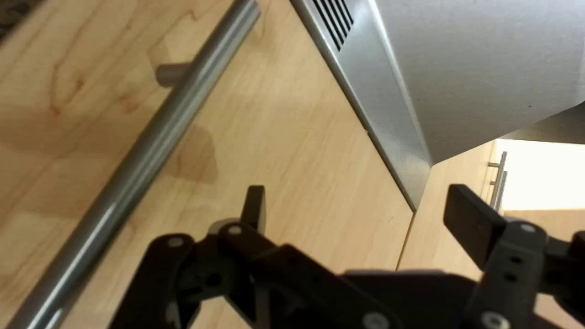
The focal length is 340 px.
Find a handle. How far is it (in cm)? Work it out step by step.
Position in the image: (137, 160)
Opposite edges: (123, 159), (153, 180)
Apparent size = √((153 − 123)² + (180 − 159)²) = 37 px
Physical size ≈ 1.1 cm
Depth = focal length × physical size ÷ apparent size = 340 × 1.1 ÷ 37 = 10.1 cm
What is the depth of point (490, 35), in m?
0.264
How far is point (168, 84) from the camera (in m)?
0.138
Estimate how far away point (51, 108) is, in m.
0.111
